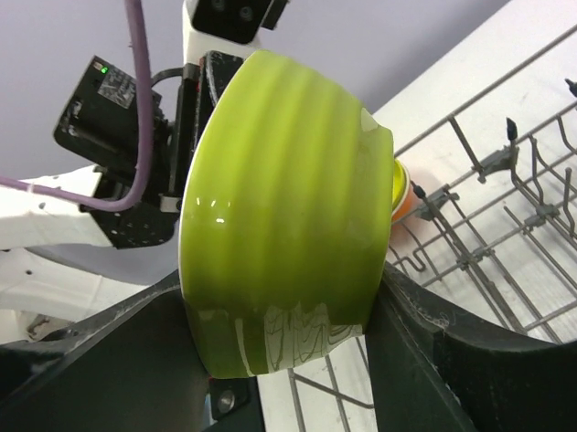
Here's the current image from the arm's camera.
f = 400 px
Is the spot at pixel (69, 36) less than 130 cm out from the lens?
yes
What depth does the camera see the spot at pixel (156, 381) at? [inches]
It's about 3 in away.
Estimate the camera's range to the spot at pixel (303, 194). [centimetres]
It's 9 cm away.
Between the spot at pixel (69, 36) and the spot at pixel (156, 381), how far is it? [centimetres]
I get 64 cm.
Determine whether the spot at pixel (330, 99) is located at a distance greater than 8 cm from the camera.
yes
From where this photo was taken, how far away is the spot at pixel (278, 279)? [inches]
4 in or so.
